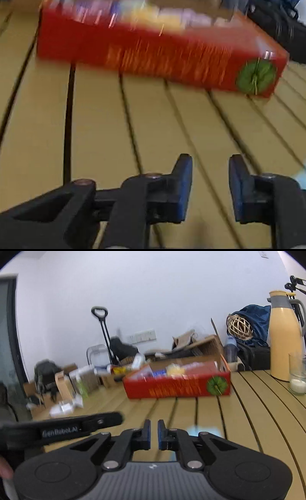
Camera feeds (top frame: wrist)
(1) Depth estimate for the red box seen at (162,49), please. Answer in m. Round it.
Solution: 0.37
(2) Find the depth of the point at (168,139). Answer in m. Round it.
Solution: 0.31
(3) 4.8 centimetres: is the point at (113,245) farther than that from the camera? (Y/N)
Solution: Y
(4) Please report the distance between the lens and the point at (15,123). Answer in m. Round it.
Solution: 0.27
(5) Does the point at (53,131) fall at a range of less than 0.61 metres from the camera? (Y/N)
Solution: Y
